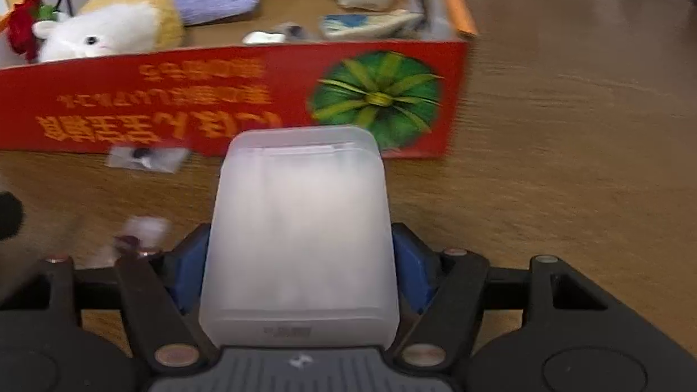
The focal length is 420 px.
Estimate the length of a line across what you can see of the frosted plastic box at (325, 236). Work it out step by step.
True size ≈ 5.1 cm
Endpoints: (210, 237), (391, 236)
Size in pixels = √((391 - 210)² + (237 - 236)²) = 181 px
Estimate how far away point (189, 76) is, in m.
0.187
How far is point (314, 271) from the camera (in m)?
0.105
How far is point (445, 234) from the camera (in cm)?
17.6
